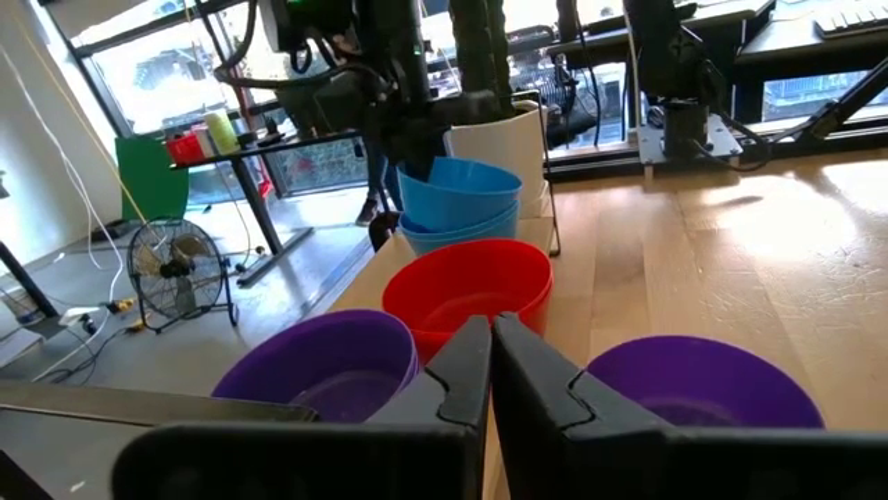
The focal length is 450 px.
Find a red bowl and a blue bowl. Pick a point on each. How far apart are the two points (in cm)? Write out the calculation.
Red bowl: at (486, 277), depth ≈ 37.8 cm
Blue bowl: at (451, 206), depth ≈ 40.0 cm
Offset in the image plane ≈ 6.8 cm
Depth offset = 40.0 - 37.8 = 2.2 cm
Distance = √(offset in the image plane² + depth offset²) = √(6.8² + 2.2²) = 7.1 cm
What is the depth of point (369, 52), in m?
0.373
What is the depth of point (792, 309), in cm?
36.3
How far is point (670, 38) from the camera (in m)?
0.565
